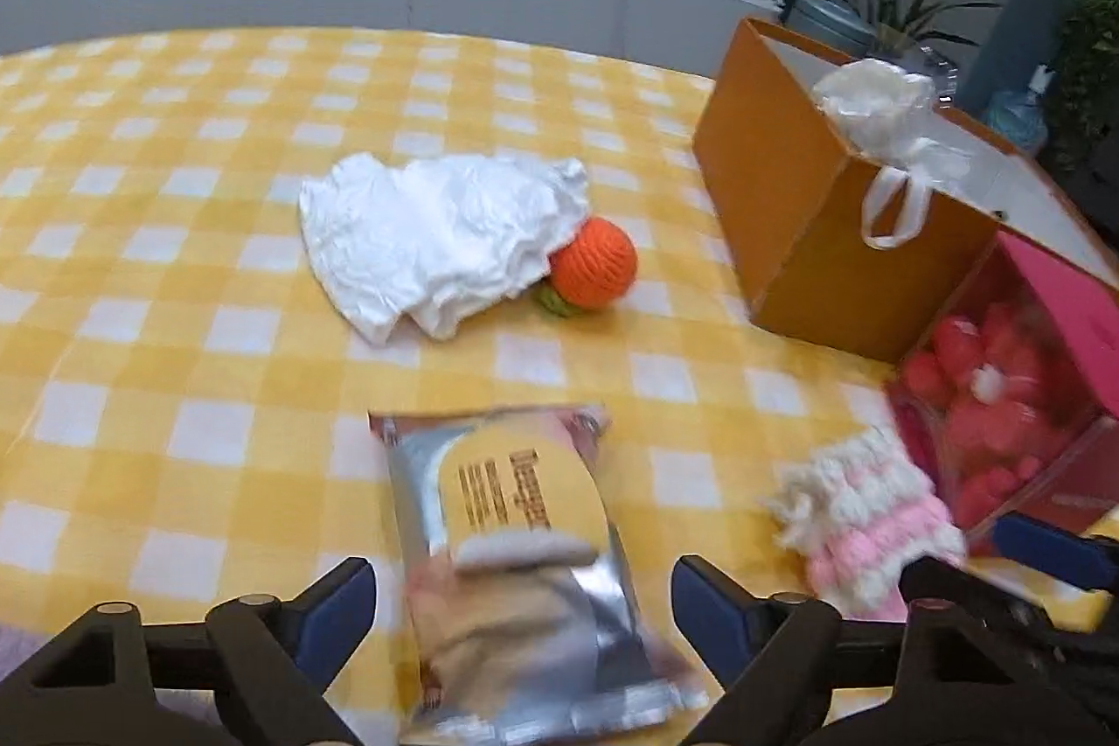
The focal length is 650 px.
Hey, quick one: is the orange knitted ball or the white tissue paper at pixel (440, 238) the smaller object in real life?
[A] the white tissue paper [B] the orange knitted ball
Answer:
B
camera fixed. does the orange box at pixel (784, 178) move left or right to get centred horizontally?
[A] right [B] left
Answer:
B
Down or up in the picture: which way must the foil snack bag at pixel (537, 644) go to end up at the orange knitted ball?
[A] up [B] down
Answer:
A
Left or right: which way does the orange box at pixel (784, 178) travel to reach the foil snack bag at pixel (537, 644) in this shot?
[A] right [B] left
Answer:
B
